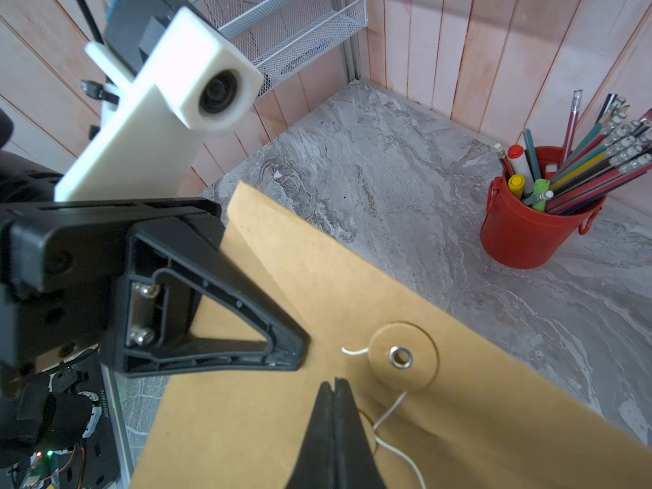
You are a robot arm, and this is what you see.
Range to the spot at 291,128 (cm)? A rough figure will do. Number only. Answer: 64
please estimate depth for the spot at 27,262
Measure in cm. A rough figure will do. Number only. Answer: 9
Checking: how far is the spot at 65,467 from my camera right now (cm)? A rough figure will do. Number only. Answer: 38
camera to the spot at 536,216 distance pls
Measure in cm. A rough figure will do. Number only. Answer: 28
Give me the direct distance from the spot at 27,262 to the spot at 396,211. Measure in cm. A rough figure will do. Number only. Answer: 43
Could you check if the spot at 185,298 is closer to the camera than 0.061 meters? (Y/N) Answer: N.
